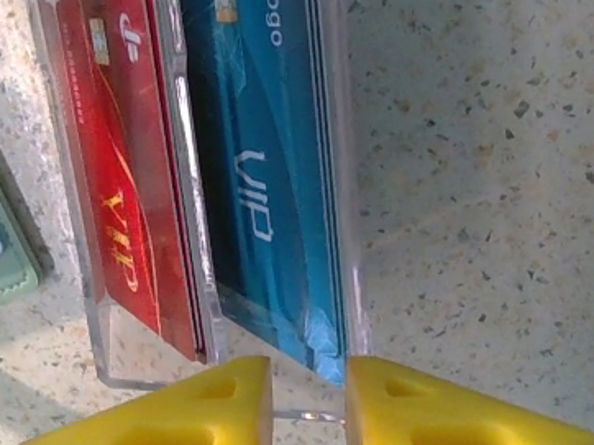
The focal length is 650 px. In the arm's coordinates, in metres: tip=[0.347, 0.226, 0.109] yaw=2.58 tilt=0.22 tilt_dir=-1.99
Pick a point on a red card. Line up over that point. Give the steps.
Red card: pixel (137, 168)
Where the gripper would land: (314, 279)
Gap right in the image: about -0.041 m
Gap up in the image: about 0.017 m
Image right, in the arm's axes = (cos(yaw), sin(yaw)) = (cos(2.58), sin(2.58)) = (-0.846, 0.533)
Image up, in the arm's axes = (-sin(yaw), cos(yaw)) = (-0.533, -0.846)
Move = gap right * image right + gap up * image up = -0.041 * (-0.846, 0.533) + 0.017 * (-0.533, -0.846) = (0.026, -0.036) m
New position = tip + move = (0.347, 0.226) + (0.026, -0.036) = (0.373, 0.190) m
Distance to move = sqrt(0.026^2 + (-0.036)^2) = 0.044 m
Lined up before moving (within 0.02 m)? 0.044 >= 0.02, so no
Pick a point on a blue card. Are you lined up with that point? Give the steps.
Blue card: pixel (265, 160)
Where the gripper would land: (314, 279)
Gap right in the image: about -0.009 m
Gap up in the image: about 0.022 m
Image right, in the arm's axes = (cos(yaw), sin(yaw)) = (cos(2.58), sin(2.58)) = (-0.846, 0.533)
Image up, in the arm's axes = (-sin(yaw), cos(yaw)) = (-0.533, -0.846)
Move = gap right * image right + gap up * image up = -0.009 * (-0.846, 0.533) + 0.022 * (-0.533, -0.846) = (-0.004, -0.023) m
New position = tip + move = (0.347, 0.226) + (-0.004, -0.023) = (0.343, 0.203) m
Distance to move = sqrt((-0.004)^2 + (-0.023)^2) = 0.023 m
Lined up (within 0.02 m)? 0.023 >= 0.02, so no
